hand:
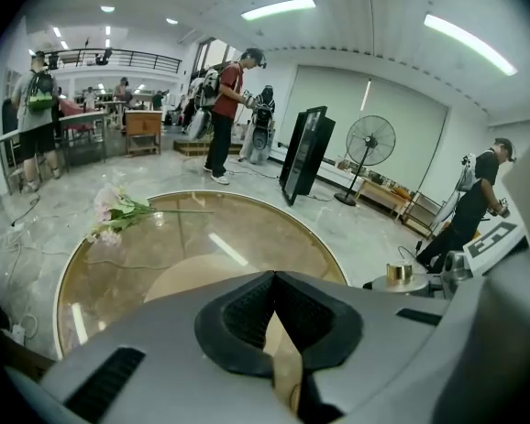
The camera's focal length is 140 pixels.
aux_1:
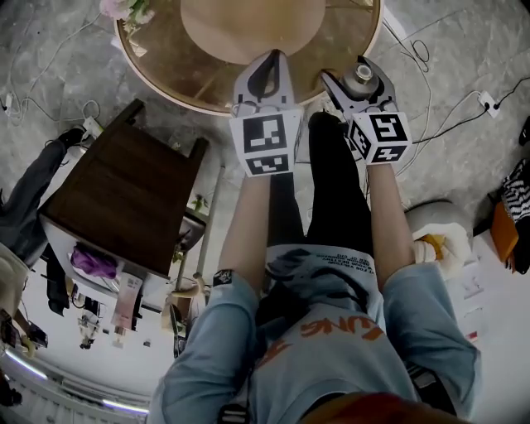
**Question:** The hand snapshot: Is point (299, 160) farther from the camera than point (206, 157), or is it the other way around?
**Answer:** point (206, 157)

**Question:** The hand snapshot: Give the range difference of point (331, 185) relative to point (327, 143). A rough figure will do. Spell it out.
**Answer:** one hundred twenty-eight centimetres

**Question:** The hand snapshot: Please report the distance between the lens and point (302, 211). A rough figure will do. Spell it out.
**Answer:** one hundred forty-five centimetres

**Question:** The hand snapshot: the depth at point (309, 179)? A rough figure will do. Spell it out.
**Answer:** one hundred seventy-two centimetres

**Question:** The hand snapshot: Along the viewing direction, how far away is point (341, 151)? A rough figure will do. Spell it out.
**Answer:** two hundred fifty-seven centimetres

